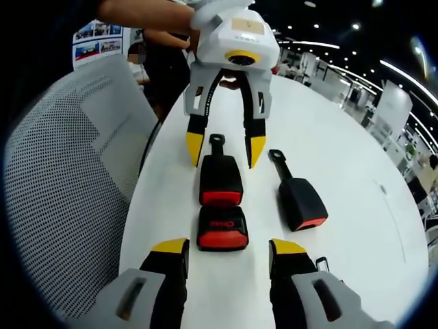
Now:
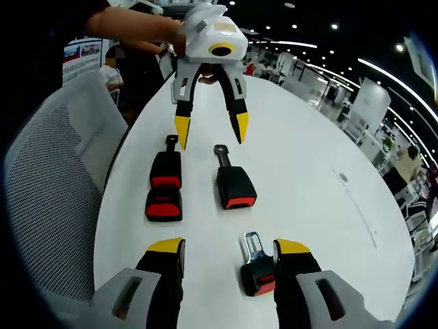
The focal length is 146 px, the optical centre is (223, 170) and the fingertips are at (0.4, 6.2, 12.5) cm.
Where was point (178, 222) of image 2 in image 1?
[239, 251]
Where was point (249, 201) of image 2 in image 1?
[318, 221]
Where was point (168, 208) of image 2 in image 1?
[231, 238]
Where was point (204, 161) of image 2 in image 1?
[260, 170]
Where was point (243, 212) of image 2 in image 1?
[307, 233]
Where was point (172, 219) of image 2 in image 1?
[233, 249]
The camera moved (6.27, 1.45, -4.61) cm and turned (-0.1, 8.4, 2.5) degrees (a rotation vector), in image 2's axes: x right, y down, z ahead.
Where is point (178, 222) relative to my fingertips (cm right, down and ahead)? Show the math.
Match in image 1: (239, 251)
Lens distortion: too large to triangulate
Depth by eye ~ 18.8 cm
Right of the camera ~ -6.2 cm
Down from the camera ~ 7.2 cm
Offset = (right, down, depth) - fingertips = (-6.2, 7.2, 18.8) - (0.4, 6.2, 12.5) = (-6.6, 1.0, 6.3) cm
Would the fingertips close on that exact spot? no
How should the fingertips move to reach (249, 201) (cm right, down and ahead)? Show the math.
Match in image 1: (318, 221)
Lens distortion: too large to triangulate
Depth by eye ~ 21.1 cm
Right of the camera = (x - centre x) * depth / focal length = (249 - 223) * 21.1 / 146 = 3.8 cm
Down from the camera = (y - centre y) * depth / focal length = (201 - 170) * 21.1 / 146 = 4.5 cm
Offset = (right, down, depth) - fingertips = (3.8, 4.5, 21.1) - (0.4, 6.2, 12.5) = (3.4, -1.7, 8.6) cm
Would the fingertips close on that exact spot? no
